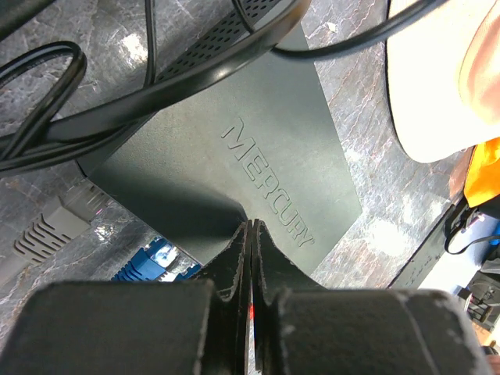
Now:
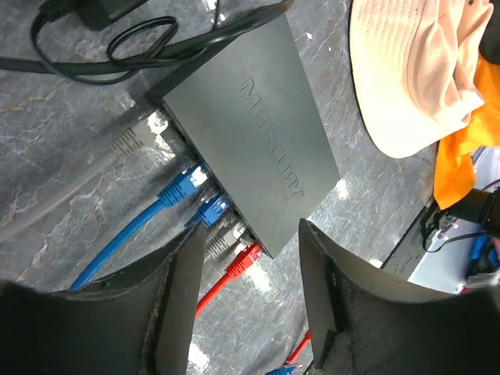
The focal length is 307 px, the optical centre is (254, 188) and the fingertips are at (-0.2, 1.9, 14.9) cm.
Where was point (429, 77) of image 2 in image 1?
[491, 80]
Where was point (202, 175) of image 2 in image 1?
[170, 255]
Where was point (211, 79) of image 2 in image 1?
[169, 133]
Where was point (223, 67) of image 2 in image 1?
[189, 112]
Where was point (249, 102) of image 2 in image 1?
[237, 151]
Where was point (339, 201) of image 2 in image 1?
[357, 224]
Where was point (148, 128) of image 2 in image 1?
[73, 216]
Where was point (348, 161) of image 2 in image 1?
[371, 177]
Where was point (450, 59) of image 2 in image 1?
out of view
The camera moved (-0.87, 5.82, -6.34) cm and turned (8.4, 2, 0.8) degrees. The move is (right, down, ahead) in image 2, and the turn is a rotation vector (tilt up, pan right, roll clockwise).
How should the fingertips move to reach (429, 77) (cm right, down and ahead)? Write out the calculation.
Match in image 1: (491, 80)
Lens distortion: small
With the camera's turn undone = (491, 80) rotated by (-8.4, -2, -0.8) degrees = (464, 127)
Parallax in y = 127 - 77 = 50 px
Pixels from centre = 127 - 188 = -61 px
Depth = (focal length * move down - pixels from centre * move ahead) / parallax = (307 * 5.82 - (-61) * (-6.34)) / 50 = (1786.74 - 386.74) / 50 = 1400 / 50 = 28.0 cm
Right of the camera ≈ 16.1 cm
Down from the camera ≈ -10.3 cm
Offset = (right, down, depth) - fingertips = (16.1, -10.3, 28.0) - (-0.2, 1.9, 14.9) = (16.3, -12.2, 13.1) cm
Between the fingers? no
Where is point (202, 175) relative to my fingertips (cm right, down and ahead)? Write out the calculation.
Match in image 1: (170, 255)
Lens distortion: small
With the camera's turn undone = (170, 255) rotated by (-8.4, -2, -0.8) degrees = (156, 306)
Parallax in y = 306 - 175 = 131 px
Pixels from centre = 306 - 188 = 118 px
Depth = (focal length * move down - pixels from centre * move ahead) / parallax = (307 * 5.82 - 118 * (-6.34)) / 131 = (1786.74 - (-748.12)) / 131 = 2534.86 / 131 = 19.4 cm
Right of the camera = (x - centre x) * depth / focal length = (202 - 254) * 19.4 / 307 = -3.3 cm
Down from the camera = (y - centre y) * depth / focal length = (175 - 188) * 19.4 / 307 = -0.8 cm
Offset = (right, down, depth) - fingertips = (-3.3, -0.8, 19.4) - (-0.2, 1.9, 14.9) = (-3.1, -2.7, 4.5) cm
Between the fingers? no
